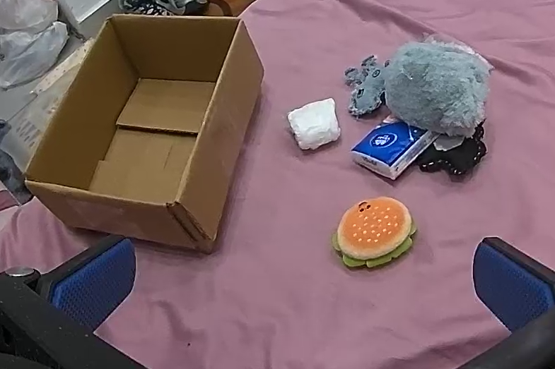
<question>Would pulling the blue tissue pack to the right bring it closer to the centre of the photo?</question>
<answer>No</answer>
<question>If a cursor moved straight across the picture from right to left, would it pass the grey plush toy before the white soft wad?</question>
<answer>Yes</answer>
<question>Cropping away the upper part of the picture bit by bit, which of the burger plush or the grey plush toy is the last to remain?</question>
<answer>The burger plush</answer>
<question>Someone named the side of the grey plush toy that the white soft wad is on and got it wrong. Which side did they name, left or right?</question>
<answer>Right</answer>
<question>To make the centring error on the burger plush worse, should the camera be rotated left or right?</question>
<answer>Left</answer>
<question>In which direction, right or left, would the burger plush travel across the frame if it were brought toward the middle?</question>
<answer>Left</answer>
